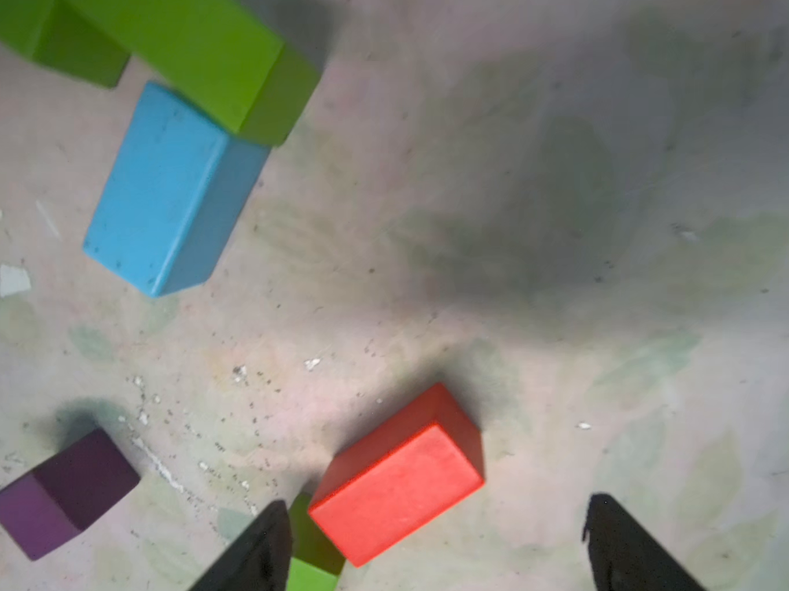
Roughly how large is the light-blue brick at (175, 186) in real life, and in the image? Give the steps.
True size ≈ 5.8 cm
Opposite edges: (129, 282), (208, 118)
Apparent size = √((208 - 129)² + (282 - 118)²) = 182 px
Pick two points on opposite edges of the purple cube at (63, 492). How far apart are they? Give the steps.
True size ≈ 2.9 cm
Opposite edges: (43, 462), (87, 527)
Apparent size = √((87 - 43)² + (527 - 462)²) = 78 px
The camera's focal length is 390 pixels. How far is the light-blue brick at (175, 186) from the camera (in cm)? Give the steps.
Depth = focal length · true size / apparent size = 390 · 5.8 / 182 = 12.4 cm
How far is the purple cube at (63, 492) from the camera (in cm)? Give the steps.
Depth = focal length · true size / apparent size = 390 · 2.9 / 78 = 14.5 cm
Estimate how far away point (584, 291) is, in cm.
15.0
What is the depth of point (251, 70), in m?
0.115
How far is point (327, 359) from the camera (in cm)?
16.2
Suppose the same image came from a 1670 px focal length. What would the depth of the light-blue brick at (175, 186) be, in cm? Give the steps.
Depth = focal length · true size / apparent size = 1670 · 5.8 / 182 = 53.2 cm
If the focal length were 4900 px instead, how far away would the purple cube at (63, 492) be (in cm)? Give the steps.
Depth = focal length · true size / apparent size = 4900 · 2.9 / 78 = 182.2 cm
